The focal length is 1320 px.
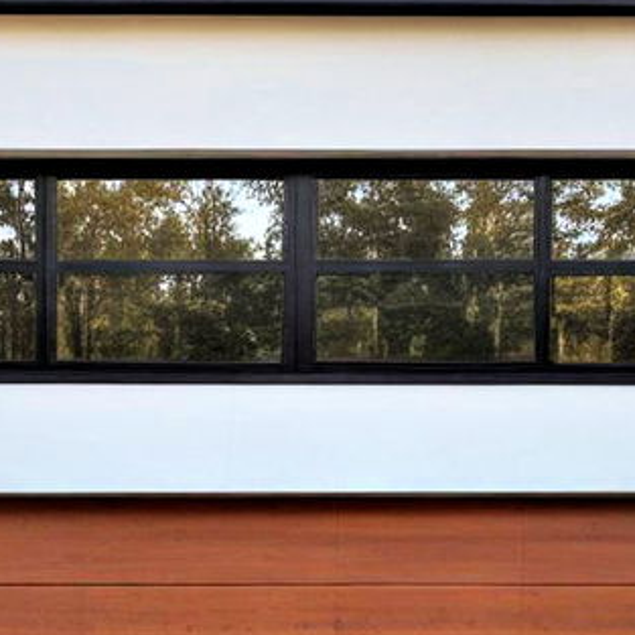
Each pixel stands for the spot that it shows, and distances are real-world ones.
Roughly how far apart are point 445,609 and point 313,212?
7.23ft

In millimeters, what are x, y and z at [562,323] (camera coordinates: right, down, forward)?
(1285, 33, 6935)

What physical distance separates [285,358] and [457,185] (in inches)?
50.8

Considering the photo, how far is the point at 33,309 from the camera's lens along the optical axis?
6.93m

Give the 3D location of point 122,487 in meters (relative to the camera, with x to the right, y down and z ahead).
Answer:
(-1.00, 0.88, 6.75)

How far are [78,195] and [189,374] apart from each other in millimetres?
1122

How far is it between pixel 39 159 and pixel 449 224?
218 centimetres

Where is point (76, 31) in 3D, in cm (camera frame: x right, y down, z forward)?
(-125, -147, 684)

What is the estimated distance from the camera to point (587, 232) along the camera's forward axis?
699cm

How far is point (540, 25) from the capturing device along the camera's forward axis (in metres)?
6.88

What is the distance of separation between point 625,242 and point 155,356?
255cm

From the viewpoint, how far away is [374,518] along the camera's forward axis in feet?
22.7

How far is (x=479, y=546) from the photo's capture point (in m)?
6.92

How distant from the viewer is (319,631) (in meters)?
6.88

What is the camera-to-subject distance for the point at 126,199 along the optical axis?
6990 mm

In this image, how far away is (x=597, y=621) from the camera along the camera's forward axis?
689cm

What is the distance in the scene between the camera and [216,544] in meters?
6.90

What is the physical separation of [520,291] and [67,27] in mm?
2716
